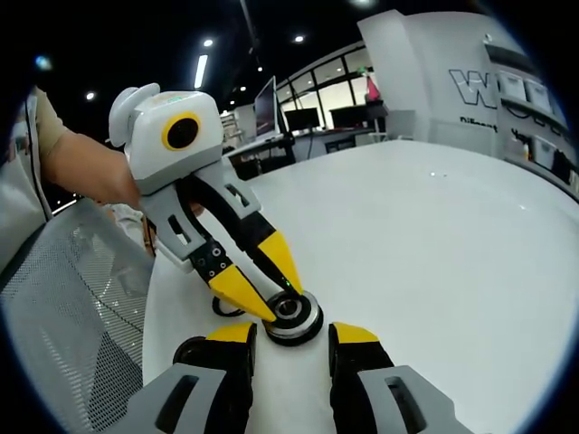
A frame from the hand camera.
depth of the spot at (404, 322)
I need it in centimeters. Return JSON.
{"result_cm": 11.1}
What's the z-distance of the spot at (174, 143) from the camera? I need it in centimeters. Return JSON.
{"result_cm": 9.5}
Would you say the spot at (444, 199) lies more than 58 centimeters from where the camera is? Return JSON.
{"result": false}
